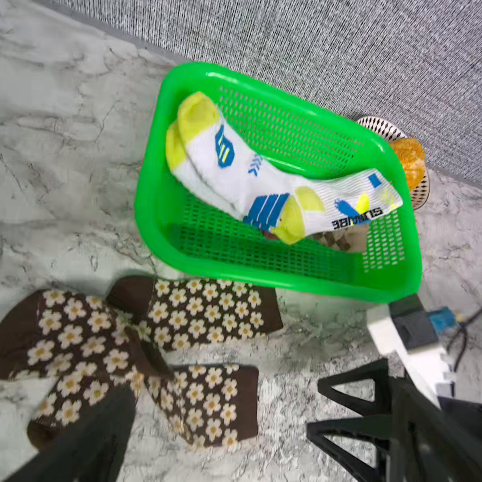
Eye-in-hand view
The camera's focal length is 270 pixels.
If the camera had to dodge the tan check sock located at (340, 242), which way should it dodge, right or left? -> left
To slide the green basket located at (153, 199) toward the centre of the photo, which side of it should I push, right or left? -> left
